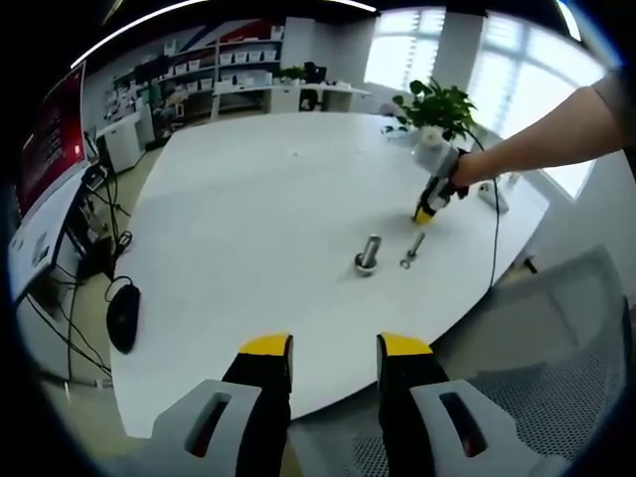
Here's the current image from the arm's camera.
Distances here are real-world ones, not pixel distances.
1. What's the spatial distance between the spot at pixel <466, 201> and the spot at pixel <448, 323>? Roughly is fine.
457 mm
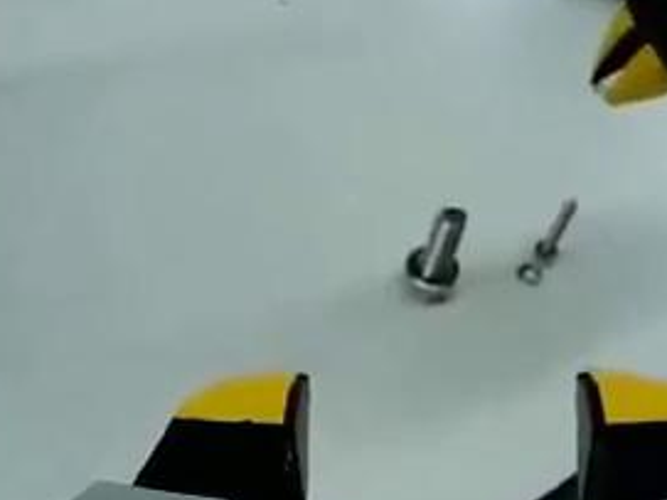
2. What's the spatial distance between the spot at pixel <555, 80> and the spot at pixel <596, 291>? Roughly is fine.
314 mm
